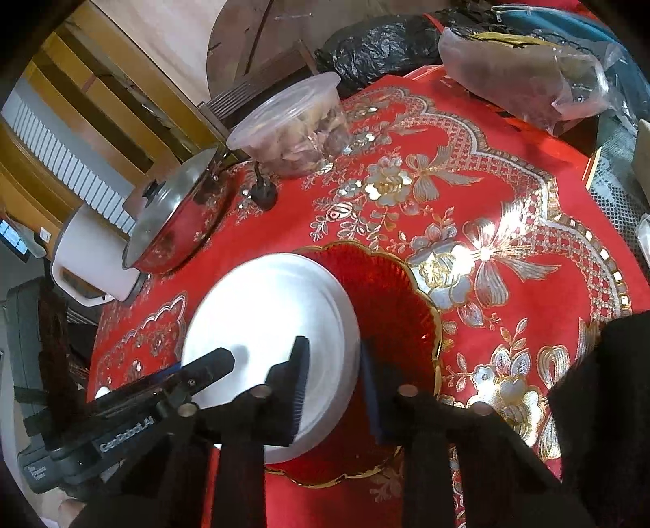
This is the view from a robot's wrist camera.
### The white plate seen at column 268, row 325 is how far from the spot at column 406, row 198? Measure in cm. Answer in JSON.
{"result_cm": 14.8}

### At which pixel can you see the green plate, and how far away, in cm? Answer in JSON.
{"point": null, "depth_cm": null}

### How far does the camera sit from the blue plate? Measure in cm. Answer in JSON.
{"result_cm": null}

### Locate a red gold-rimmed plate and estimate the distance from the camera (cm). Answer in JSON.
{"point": [389, 308], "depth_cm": 13.6}

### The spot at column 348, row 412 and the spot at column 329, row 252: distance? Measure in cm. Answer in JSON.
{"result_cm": 10.5}

